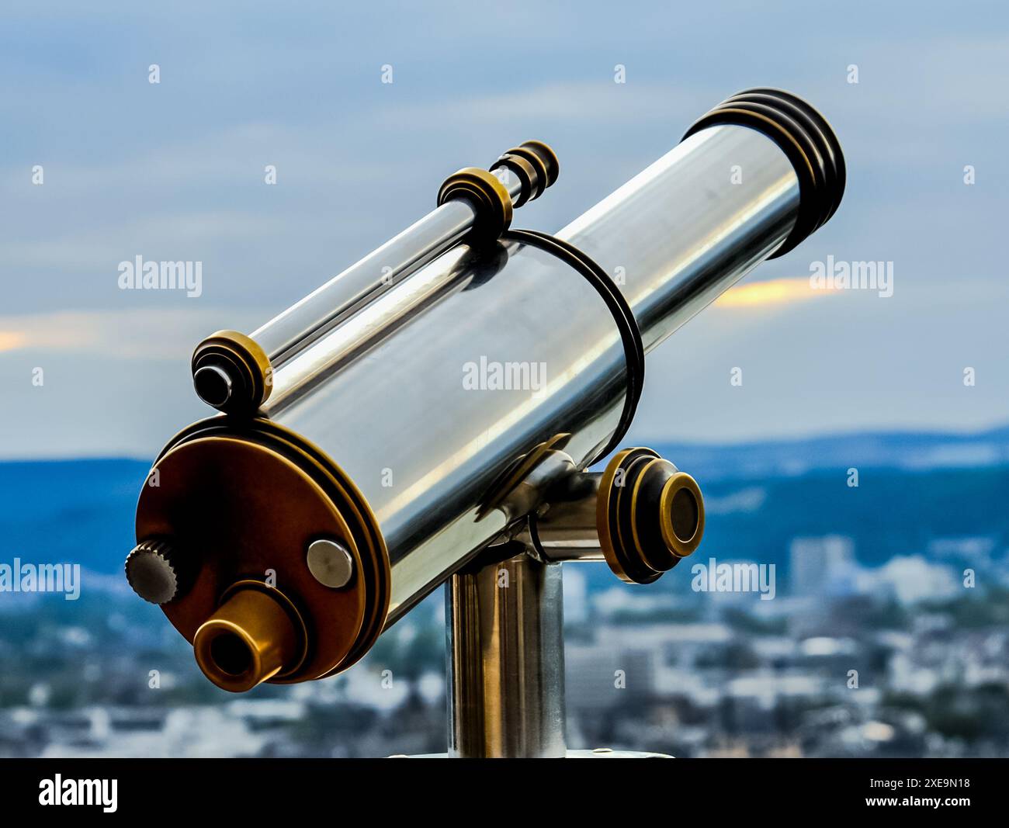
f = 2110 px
Checking: how far is the polished metal barrel at x=459, y=397 from my camera right now? -> 144 cm
Of the two, the spot at x=421, y=256 and the round brass end plate, which is closest to the camera? -> the round brass end plate
Guess how far the black rubber ring at x=616, y=313 is from the lens. -> 163 cm
If I drew a straight line from the round brass end plate at x=253, y=538 to the black rubber ring at x=616, y=313, how long would it be? -> 42 cm
How far do you reckon the small sighting tube at x=370, y=278 is from the polished metal barrel at x=459, y=397? -> 12 cm
Roughly how much farther back than the spot at x=259, y=524 is the spot at x=496, y=646? -> 22 cm
depth of the small sighting tube at x=370, y=278 -> 148 cm
What depth would a depth sensor at the camera report for the spot at x=540, y=409? -> 151 cm
